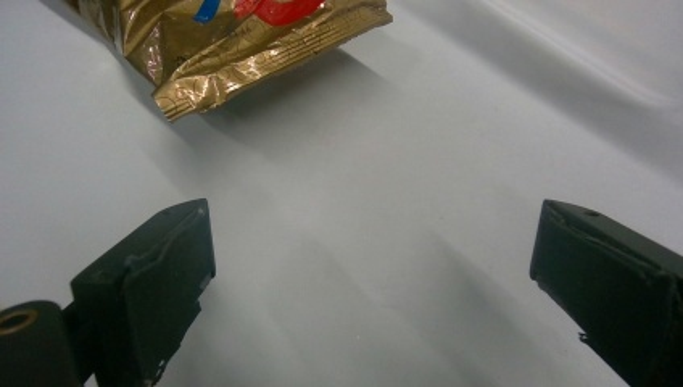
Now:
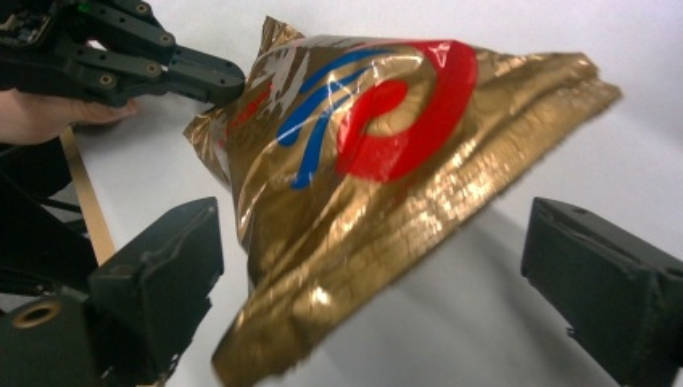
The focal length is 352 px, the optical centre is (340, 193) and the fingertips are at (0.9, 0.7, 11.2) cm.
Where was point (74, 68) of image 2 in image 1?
out of view
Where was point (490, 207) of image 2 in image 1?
[333, 47]
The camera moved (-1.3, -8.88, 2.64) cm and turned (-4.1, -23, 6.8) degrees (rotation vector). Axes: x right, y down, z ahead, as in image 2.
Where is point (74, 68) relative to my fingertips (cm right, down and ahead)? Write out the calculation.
Same point in image 1: out of view, so can't triangulate
Depth ≈ 17.3 cm
Right of the camera = (x - centre x) * depth / focal length = (74 - 340) * 17.3 / 352 = -13.1 cm
Down from the camera = (y - centre y) * depth / focal length = (68 - 193) * 17.3 / 352 = -6.1 cm
Offset = (right, down, depth) - fingertips = (-13.1, -6.1, 17.3) - (0.9, 0.7, 11.2) = (-14.0, -6.8, 6.1) cm
Is that point where the fingertips would close? no
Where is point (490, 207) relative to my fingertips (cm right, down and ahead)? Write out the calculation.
Same point in image 1: (333, 47)
Lens distortion: small
Corrected for the turn = (333, 47) rotated by (4.1, 23, -6.8) degrees = (462, -2)
Disparity in y = -2 - 207 = -209 px
Pixels from centre = -2 - 193 = -195 px
Depth = (focal length * move down - pixels from centre * move ahead) / disparity = (352 * (-8.88) - (-195) * 2.64) / (-209) = (-3125.76 - (-514.8)) / (-209) = -2610.96 / (-209) = 12.5 cm
Right of the camera = (x - centre x) * depth / focal length = (490 - 340) * 12.5 / 352 = 5.3 cm
Down from the camera = (y - centre y) * depth / focal length = (207 - 193) * 12.5 / 352 = 0.5 cm
Offset = (right, down, depth) - fingertips = (5.3, 0.5, 12.5) - (0.9, 0.7, 11.2) = (4.4, -0.2, 1.3) cm
Is that point where the fingertips would close? maybe
